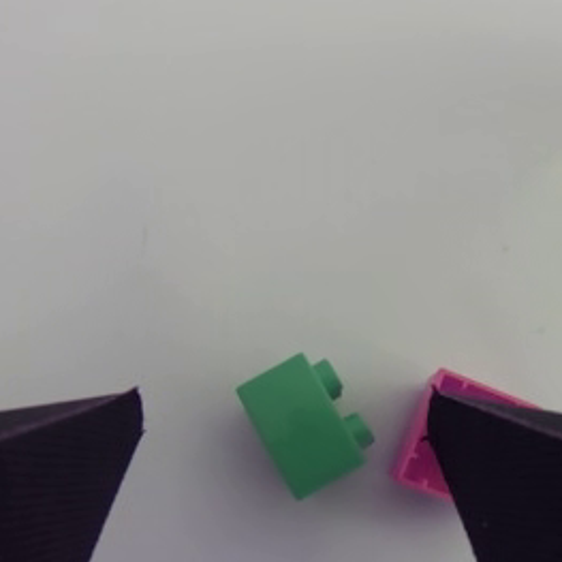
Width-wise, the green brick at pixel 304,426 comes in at 2.0 centimetres.
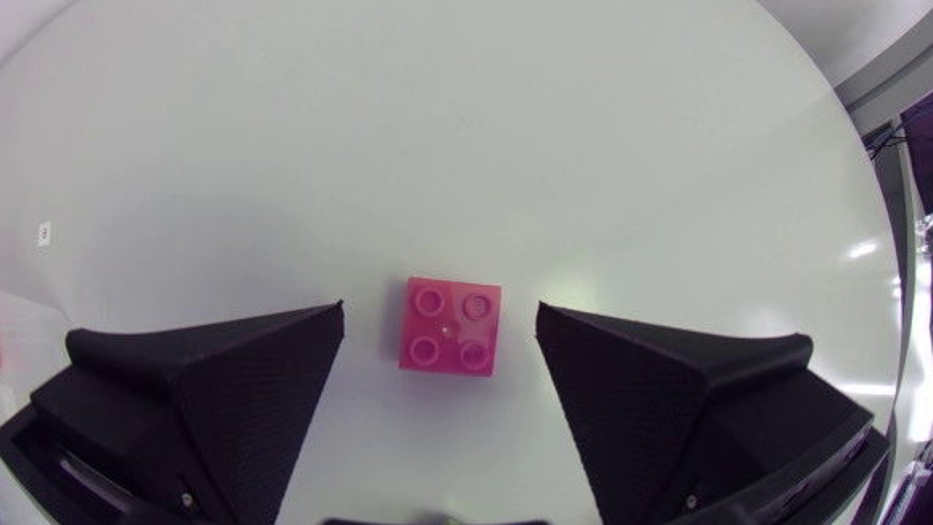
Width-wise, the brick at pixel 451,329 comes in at 3.1 centimetres.
